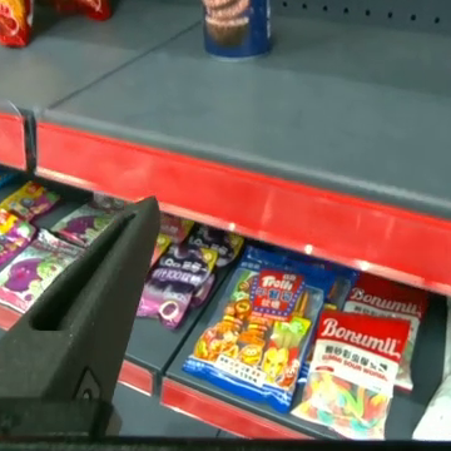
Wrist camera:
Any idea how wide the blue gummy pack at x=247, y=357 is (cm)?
About 14.9cm.

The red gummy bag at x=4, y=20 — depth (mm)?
I'd say 411mm.

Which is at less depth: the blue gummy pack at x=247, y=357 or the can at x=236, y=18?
That would be the can.

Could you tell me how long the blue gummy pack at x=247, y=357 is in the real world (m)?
I'd say 0.232m.

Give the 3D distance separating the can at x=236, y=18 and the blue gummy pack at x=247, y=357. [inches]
The distance is about 16.8in.

